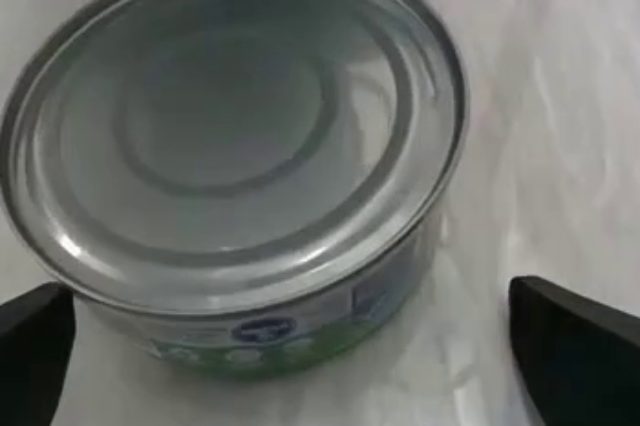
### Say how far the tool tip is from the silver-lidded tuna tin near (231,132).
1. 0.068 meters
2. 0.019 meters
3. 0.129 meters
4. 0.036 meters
4

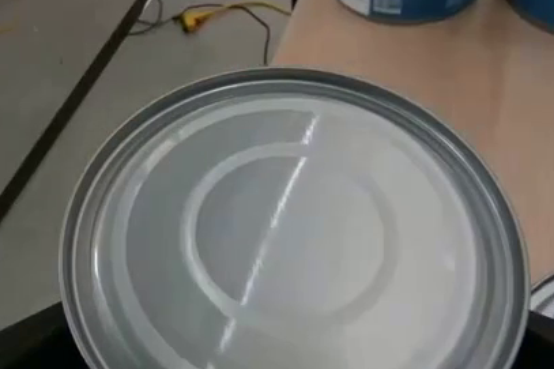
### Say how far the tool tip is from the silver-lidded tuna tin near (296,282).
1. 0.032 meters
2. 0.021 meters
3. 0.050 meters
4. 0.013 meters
1

